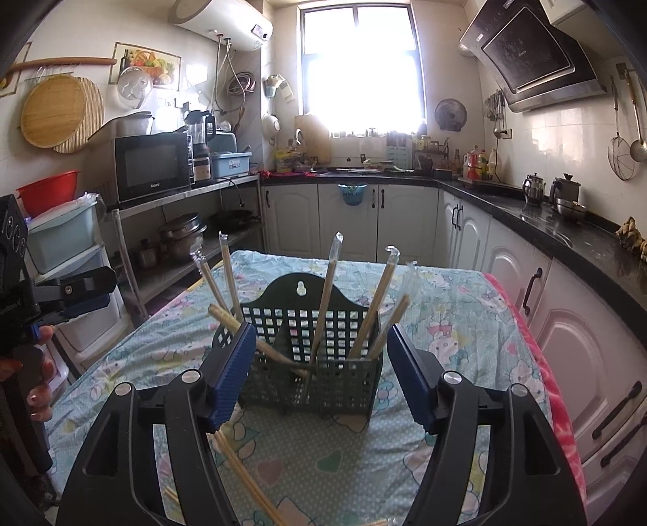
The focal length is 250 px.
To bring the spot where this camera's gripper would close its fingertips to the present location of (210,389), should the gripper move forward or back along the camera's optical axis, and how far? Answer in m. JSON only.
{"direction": "back", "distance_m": 0.059}

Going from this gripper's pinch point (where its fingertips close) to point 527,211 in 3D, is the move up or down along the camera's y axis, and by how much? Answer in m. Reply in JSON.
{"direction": "up", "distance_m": 0.217}

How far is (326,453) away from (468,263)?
100.3 cm

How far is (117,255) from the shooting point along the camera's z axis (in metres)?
0.91

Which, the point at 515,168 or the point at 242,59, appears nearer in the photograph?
the point at 515,168

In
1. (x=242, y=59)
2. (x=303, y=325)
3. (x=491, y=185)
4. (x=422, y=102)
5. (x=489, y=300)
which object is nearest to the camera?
(x=303, y=325)

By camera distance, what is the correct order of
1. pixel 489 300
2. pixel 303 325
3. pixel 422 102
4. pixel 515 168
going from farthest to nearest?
pixel 422 102 > pixel 515 168 > pixel 489 300 > pixel 303 325

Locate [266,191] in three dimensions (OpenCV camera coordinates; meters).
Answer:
(-0.405, -0.546, 1.735)

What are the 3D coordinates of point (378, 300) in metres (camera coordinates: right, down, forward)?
(0.060, 0.037, 0.257)

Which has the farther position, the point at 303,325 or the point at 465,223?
the point at 465,223

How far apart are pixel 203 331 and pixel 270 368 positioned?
248 millimetres

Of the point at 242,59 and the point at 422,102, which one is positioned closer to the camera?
the point at 242,59

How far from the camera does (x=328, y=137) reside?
6.456 feet

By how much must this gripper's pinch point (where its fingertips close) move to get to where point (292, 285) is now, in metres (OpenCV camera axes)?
(-0.034, -0.015, 0.150)

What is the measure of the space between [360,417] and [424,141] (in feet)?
6.83

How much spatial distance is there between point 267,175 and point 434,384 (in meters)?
1.79

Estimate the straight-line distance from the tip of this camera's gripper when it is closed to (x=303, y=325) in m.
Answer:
0.18

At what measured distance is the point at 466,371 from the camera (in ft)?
0.99

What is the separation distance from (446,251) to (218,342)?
54.87 inches

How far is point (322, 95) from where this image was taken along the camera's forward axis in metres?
1.92

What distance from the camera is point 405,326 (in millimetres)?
420

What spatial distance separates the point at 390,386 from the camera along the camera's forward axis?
304 mm

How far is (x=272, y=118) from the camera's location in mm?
1833

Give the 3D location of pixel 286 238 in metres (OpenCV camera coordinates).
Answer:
(-0.264, -0.210, 1.851)

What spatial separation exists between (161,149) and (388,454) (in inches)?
46.57

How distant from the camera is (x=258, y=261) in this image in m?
0.71

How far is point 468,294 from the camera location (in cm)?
49.1
